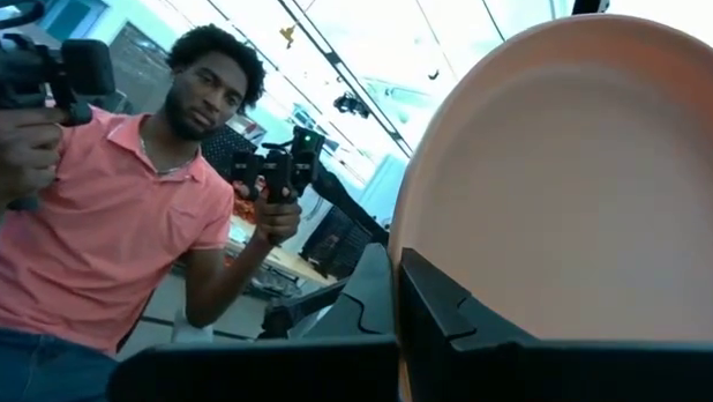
Is it the spot at x=577, y=238 or the spot at x=188, y=143 that's farther from the camera? Format: JSON
Answer: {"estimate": "spot at x=188, y=143"}
What's the camera's distance to the spot at x=229, y=72 in centimetres? Format: JSON
Answer: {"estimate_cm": 68.3}
Give the depth of the person near x=117, y=223 relative to the camera. Use centimetres. Format: JSON
Answer: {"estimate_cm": 64.0}
Which would the camera see as farther away: the spot at x=130, y=76 or the spot at x=533, y=149? Format: JSON
Answer: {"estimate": "spot at x=130, y=76"}
camera distance: the spot at x=537, y=157 less than the spot at x=283, y=66? Format: JSON
Answer: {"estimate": true}
